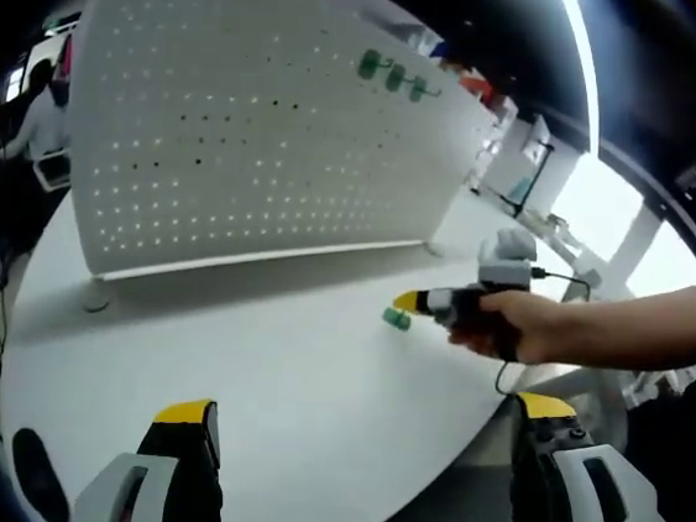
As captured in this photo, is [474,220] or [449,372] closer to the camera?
[449,372]

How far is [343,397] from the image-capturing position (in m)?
0.26

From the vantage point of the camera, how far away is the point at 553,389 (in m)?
0.27

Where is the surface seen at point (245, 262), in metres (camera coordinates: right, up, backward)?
(-0.156, -0.001, -0.378)

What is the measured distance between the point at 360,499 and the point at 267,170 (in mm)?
378

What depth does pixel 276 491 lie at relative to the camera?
0.500 ft

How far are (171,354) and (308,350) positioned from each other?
0.16 metres

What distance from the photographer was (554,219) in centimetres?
292.1

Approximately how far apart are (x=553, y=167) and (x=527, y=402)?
225.00 inches

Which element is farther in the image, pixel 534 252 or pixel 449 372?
pixel 449 372

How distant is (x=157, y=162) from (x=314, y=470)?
1.146 ft

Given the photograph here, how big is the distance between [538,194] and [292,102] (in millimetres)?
5459

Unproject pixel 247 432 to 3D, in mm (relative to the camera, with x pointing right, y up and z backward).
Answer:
(-95, -154, -191)

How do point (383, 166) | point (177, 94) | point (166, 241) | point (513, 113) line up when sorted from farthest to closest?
point (513, 113) > point (383, 166) > point (166, 241) > point (177, 94)

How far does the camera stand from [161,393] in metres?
0.18

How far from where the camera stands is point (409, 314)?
406 millimetres

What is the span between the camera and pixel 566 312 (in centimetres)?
18.7

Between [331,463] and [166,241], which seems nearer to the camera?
[331,463]

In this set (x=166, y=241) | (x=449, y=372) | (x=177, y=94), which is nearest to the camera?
(x=177, y=94)

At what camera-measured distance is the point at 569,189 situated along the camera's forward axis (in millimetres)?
3548

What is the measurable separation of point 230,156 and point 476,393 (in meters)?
0.45

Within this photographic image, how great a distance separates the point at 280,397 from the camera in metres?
0.23

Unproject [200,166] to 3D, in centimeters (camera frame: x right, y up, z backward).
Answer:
(-17.1, 11.1, -25.7)
